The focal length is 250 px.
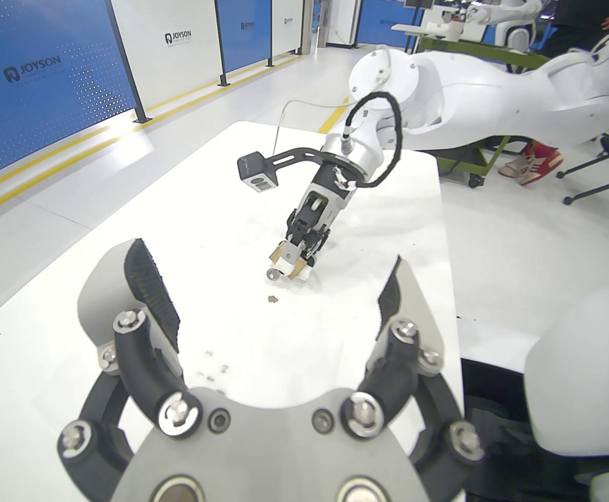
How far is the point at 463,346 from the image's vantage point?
0.603 meters

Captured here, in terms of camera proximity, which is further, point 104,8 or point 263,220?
point 104,8

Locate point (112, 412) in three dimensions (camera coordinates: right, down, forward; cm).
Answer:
(-5.9, 5.0, 6.7)

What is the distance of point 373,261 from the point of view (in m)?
0.406

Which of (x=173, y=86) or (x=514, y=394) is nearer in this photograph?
(x=514, y=394)

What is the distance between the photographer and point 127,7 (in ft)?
5.392

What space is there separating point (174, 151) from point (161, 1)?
1.463 metres

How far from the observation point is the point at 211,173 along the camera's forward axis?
53.5cm

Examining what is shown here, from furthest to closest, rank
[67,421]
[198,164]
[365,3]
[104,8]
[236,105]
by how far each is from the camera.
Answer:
[365,3]
[236,105]
[104,8]
[198,164]
[67,421]

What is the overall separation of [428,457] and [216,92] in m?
3.613

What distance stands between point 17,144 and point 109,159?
0.564 metres

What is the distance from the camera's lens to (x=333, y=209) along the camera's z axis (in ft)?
0.992

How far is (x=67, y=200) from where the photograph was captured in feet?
4.361

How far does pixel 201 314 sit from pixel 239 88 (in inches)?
141.90

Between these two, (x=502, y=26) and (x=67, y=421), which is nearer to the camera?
(x=67, y=421)

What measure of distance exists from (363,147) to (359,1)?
6296mm

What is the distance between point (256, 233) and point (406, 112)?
27.4 centimetres

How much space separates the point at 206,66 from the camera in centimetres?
271.0

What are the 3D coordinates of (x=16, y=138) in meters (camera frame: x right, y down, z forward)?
(-1.891, -0.746, 1.286)

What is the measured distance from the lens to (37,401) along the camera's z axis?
213 mm

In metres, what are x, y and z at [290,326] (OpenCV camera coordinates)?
(-0.018, 0.095, 0.313)

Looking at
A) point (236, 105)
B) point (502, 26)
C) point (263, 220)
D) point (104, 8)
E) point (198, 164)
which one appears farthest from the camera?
point (236, 105)

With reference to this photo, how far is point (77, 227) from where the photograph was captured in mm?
1204
